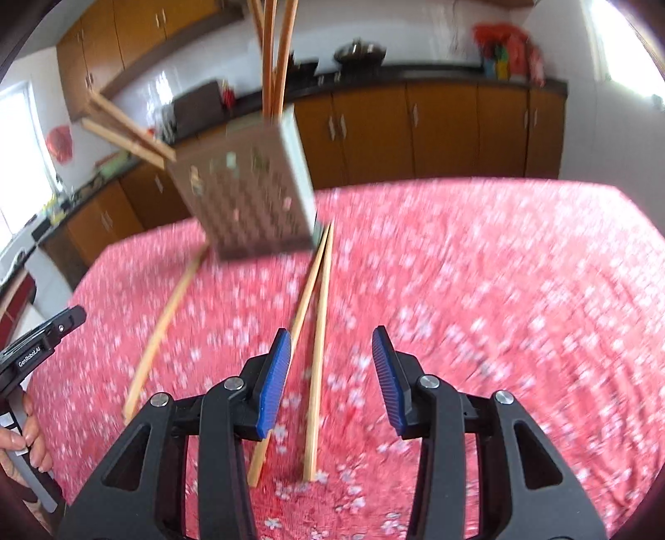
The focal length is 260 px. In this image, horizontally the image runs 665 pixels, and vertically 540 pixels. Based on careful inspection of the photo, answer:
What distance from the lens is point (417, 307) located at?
0.201m

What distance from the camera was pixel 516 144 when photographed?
1.127 metres

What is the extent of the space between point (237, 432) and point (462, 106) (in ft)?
5.019

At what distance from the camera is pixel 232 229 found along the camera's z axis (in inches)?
10.54

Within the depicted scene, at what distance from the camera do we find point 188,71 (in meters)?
1.269

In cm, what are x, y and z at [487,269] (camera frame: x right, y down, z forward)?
(14.8, 0.0, 21.3)

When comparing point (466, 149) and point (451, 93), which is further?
point (466, 149)

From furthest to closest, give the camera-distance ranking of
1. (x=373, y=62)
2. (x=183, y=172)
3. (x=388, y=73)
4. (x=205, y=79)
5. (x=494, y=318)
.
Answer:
(x=205, y=79) → (x=388, y=73) → (x=373, y=62) → (x=183, y=172) → (x=494, y=318)

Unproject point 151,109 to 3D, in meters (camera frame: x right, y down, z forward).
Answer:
(-1.506, -1.345, 1.420)

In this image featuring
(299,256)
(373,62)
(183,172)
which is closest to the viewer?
(183,172)

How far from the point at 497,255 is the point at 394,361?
0.203m

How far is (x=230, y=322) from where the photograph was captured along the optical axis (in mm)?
226

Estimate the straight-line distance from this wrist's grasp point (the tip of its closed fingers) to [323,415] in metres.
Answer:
0.063

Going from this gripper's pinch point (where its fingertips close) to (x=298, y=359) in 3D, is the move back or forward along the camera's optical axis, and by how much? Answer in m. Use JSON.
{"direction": "forward", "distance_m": 0.057}

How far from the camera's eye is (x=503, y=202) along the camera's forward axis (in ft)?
0.954

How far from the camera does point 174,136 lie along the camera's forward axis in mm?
1382

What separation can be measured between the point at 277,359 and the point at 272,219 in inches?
7.40

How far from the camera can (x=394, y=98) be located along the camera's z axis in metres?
1.055

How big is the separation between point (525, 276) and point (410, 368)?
193 millimetres

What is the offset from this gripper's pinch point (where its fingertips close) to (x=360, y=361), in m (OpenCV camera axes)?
(0.019, 0.029, 0.047)

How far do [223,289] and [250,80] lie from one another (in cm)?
182.2

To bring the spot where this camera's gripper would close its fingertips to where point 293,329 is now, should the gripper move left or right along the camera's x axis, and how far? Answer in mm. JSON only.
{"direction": "left", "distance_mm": 33}

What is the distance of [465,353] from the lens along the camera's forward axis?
0.527 feet

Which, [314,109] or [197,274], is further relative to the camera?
[314,109]

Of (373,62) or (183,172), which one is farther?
(373,62)

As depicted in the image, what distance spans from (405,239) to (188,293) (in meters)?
0.257

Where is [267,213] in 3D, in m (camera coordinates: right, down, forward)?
(-0.065, -0.057, 0.248)
